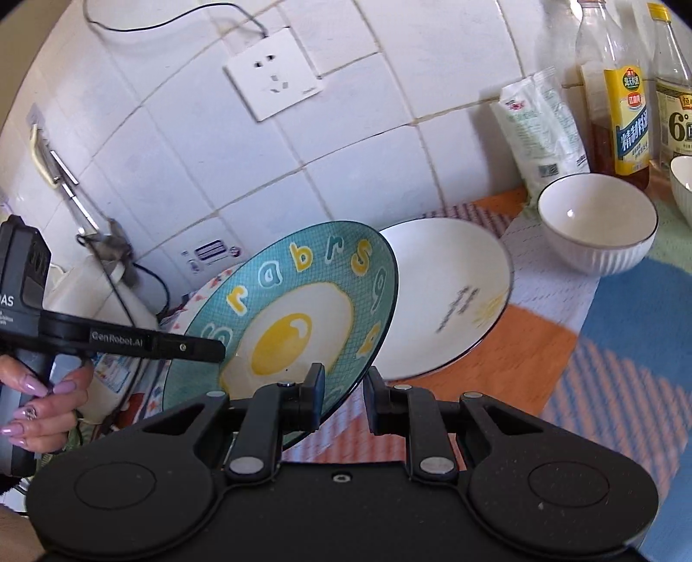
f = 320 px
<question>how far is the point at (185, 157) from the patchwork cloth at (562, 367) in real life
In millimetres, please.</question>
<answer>approx. 490 mm</answer>
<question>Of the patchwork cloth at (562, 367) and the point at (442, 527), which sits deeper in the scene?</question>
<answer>the patchwork cloth at (562, 367)</answer>
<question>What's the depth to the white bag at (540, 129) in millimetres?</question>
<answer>approx. 262 mm</answer>
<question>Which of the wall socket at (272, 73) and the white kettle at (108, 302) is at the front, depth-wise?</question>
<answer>the wall socket</answer>
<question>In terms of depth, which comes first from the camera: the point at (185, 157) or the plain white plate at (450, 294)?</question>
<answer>the plain white plate at (450, 294)</answer>
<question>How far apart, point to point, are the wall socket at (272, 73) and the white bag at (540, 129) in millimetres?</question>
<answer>approx. 302 mm</answer>
